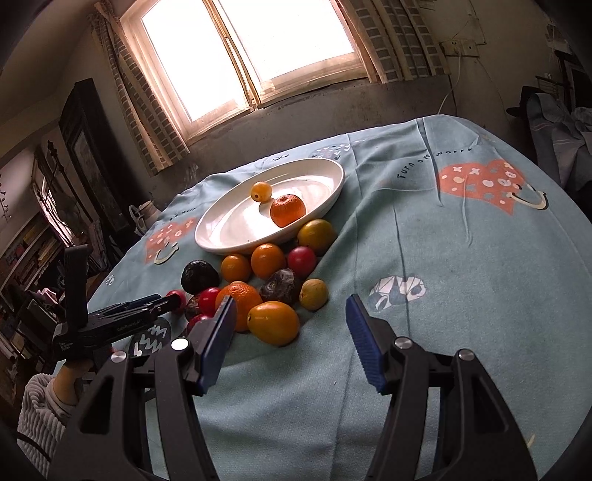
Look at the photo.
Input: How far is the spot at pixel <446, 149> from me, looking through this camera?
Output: Around 305 mm.
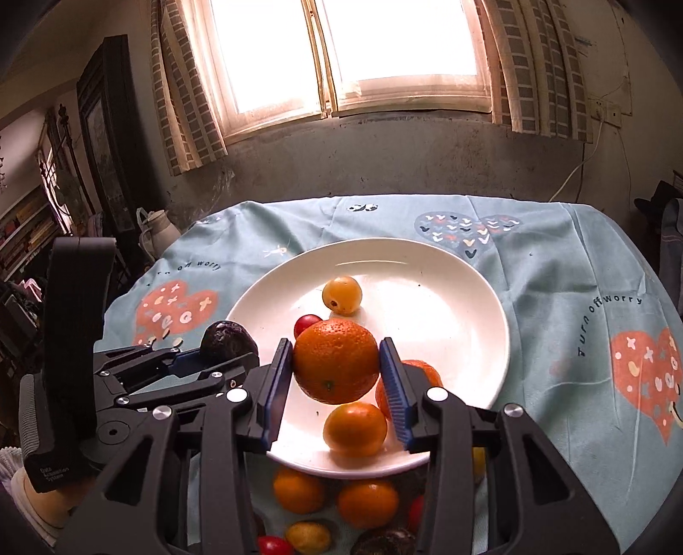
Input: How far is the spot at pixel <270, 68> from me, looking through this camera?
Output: Around 795 mm.
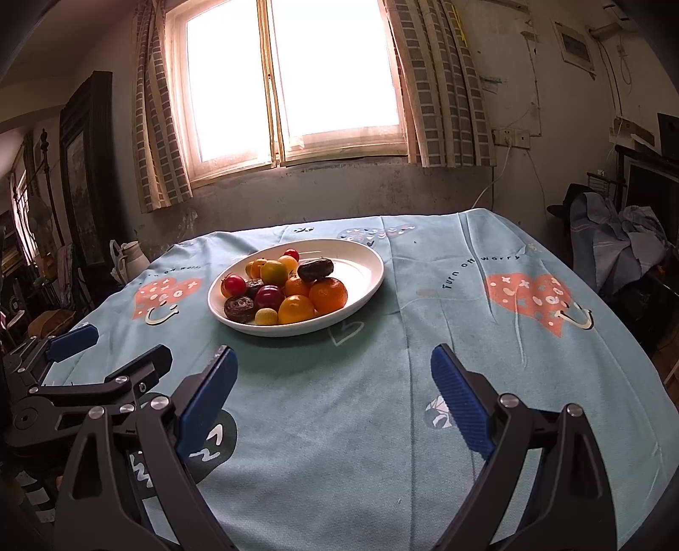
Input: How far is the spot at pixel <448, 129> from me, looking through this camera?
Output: Around 728 mm.
